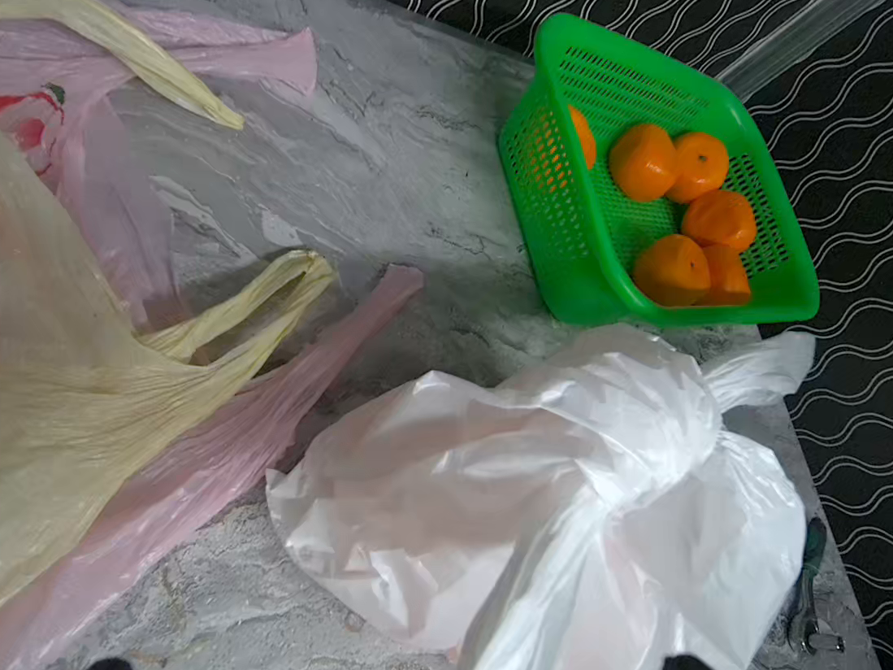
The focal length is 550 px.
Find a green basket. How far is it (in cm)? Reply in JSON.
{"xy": [587, 228], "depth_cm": 40.8}
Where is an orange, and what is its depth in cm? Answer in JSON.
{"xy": [701, 171], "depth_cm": 62.1}
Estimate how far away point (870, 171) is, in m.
0.66
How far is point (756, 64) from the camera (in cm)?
74.2
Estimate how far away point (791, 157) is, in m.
0.73
